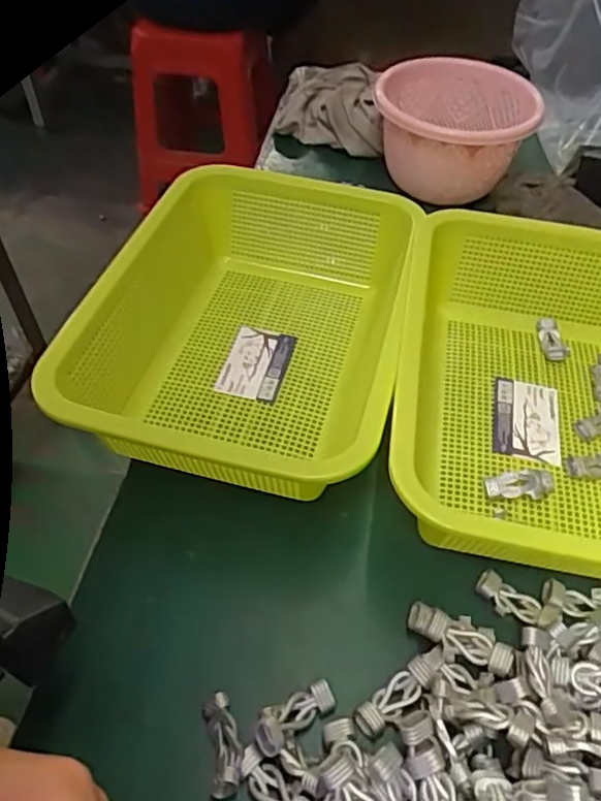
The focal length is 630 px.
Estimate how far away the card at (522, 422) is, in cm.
42.8
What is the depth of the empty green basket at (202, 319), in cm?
42.3
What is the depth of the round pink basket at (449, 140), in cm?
58.8
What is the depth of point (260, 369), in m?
0.453
